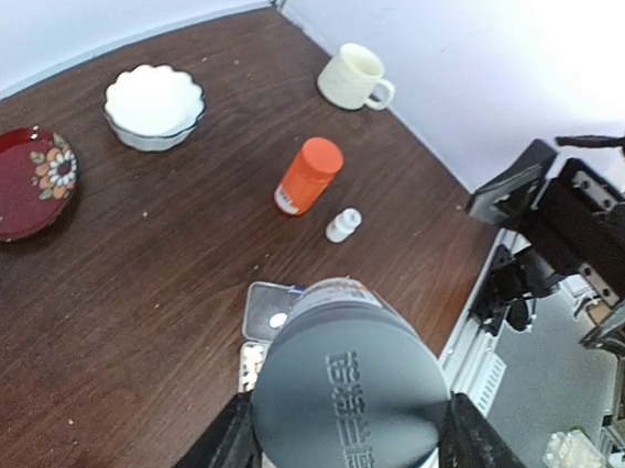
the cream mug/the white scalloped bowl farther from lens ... cream mug
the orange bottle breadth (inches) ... 2
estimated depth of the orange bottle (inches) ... 17
